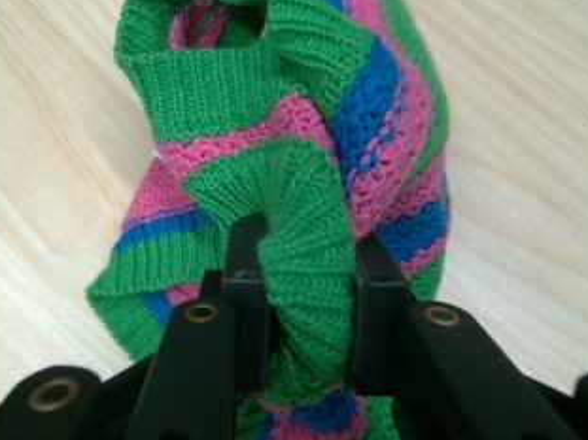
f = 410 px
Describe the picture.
A black robotic gripper is pinching a crumpled striped knitted item above a pale wood-grain surface.
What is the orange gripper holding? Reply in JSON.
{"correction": "the gripper is black, not orange", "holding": "striped knitted fabric"}
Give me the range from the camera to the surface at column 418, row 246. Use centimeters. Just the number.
11
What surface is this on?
A light wood-grain surface
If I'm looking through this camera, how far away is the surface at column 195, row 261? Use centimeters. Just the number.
12
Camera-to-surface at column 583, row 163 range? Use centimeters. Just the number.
16
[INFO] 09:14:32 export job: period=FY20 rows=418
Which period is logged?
The logged period is FY20.
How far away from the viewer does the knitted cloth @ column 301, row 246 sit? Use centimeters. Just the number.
8
